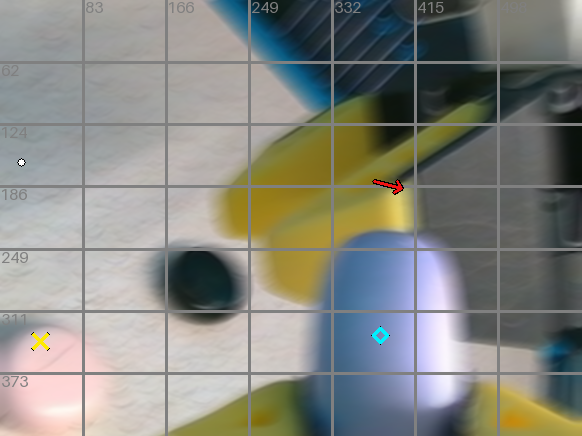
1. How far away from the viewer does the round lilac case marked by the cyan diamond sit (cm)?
7.8 cm
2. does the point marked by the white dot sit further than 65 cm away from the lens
No
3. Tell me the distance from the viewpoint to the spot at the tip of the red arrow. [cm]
13.5 cm
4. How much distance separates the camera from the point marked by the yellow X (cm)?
31.1 cm
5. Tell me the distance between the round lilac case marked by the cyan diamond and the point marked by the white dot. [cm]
35.4 cm
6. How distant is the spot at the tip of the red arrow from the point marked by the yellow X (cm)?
23.0 cm
